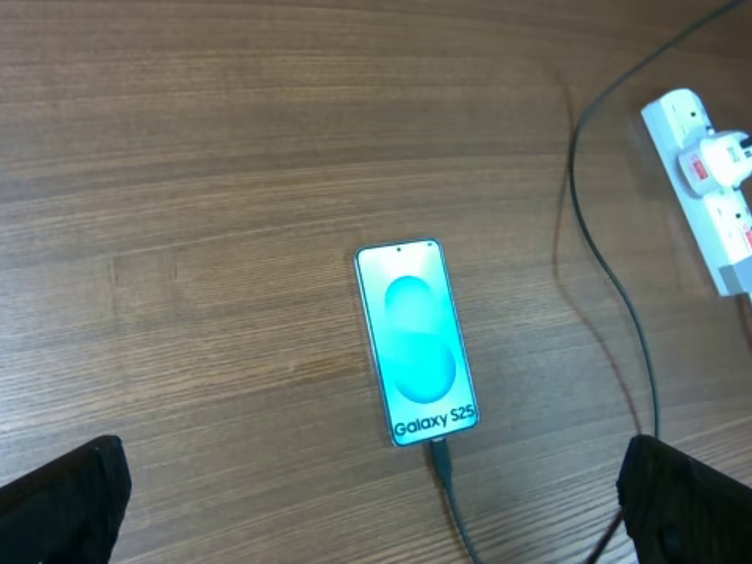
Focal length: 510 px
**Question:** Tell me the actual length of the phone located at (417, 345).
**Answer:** ~14.4cm

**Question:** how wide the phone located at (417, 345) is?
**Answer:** ~7.0cm

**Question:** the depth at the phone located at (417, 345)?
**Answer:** ~37.7cm

